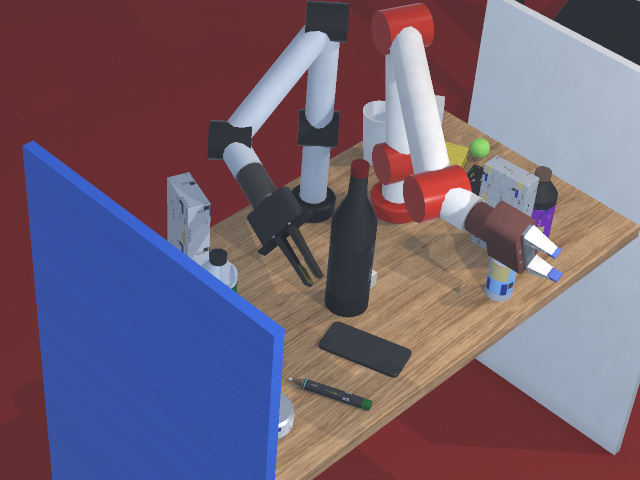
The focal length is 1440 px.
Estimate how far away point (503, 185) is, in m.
2.513
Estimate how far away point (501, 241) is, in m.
2.183
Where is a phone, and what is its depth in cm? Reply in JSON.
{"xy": [365, 349], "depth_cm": 239.5}
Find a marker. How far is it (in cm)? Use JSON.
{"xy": [333, 393], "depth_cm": 230.4}
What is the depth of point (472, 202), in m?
2.226
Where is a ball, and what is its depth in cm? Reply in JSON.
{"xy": [479, 148], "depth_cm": 280.2}
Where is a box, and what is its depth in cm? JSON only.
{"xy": [188, 217], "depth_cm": 238.9}
